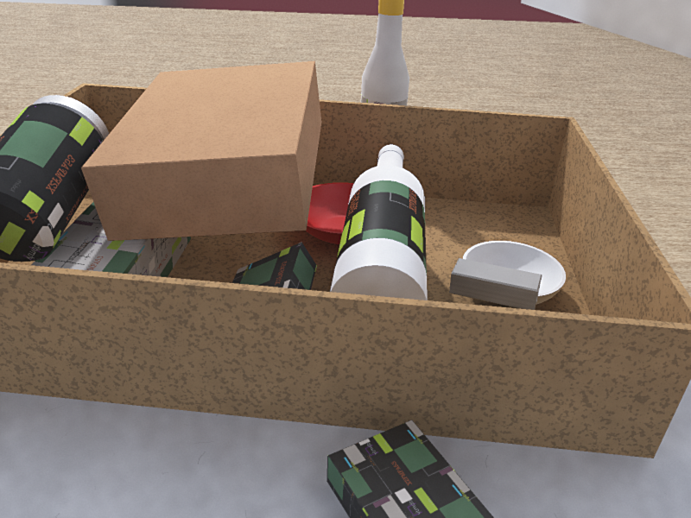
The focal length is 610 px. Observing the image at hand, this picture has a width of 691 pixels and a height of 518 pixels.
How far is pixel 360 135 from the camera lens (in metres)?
0.749

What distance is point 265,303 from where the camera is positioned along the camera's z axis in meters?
0.405

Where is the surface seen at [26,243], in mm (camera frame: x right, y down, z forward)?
(-249, -12, 474)

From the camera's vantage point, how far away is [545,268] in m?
0.623

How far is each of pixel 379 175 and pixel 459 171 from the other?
211mm

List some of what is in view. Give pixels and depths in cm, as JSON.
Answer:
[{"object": "block", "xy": [495, 284], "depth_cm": 53.6}, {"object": "box", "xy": [211, 154], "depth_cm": 48.6}, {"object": "bottle", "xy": [383, 233], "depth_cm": 48.7}, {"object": "jar", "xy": [44, 173], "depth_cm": 47.3}]

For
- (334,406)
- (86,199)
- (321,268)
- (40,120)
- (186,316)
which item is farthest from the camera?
(86,199)

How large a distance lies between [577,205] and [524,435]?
305mm

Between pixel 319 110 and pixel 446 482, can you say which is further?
pixel 319 110

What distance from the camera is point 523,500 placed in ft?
1.353

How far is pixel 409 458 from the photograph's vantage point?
40.3 centimetres

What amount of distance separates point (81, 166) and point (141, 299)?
16.5 centimetres

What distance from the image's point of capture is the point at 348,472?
39.2 cm

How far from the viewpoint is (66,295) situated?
41.8cm

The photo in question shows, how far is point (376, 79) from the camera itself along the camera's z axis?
742 mm

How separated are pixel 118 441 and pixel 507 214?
1.698 feet

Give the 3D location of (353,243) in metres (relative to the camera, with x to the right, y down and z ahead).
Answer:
(0.007, -0.012, 0.487)

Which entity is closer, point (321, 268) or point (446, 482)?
point (446, 482)
